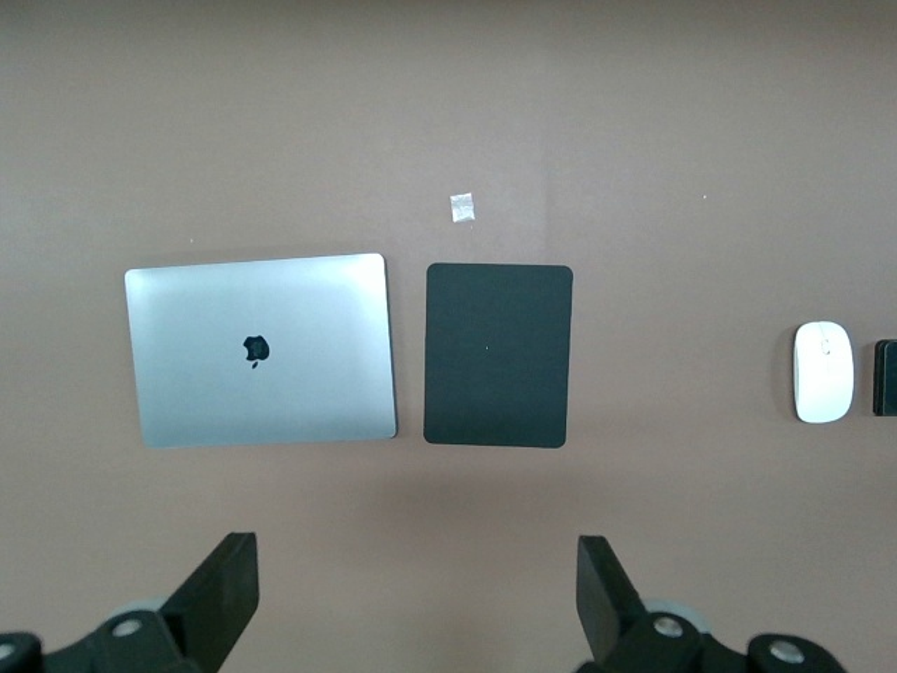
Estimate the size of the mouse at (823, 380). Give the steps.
Physical size: about 11.1 cm
Endpoints: (823, 321), (823, 422)
Size in pixels = 422 - 321 = 101 px
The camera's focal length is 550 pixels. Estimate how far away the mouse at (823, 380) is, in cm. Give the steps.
Depth = focal length * physical size / size in pixels = 550 * 11.1 / 101 = 60.4 cm
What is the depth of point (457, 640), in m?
0.650
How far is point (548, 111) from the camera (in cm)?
58.4
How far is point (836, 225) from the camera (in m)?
0.581
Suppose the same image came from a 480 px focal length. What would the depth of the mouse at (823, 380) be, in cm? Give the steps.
Depth = focal length * physical size / size in pixels = 480 * 11.1 / 101 = 52.8 cm
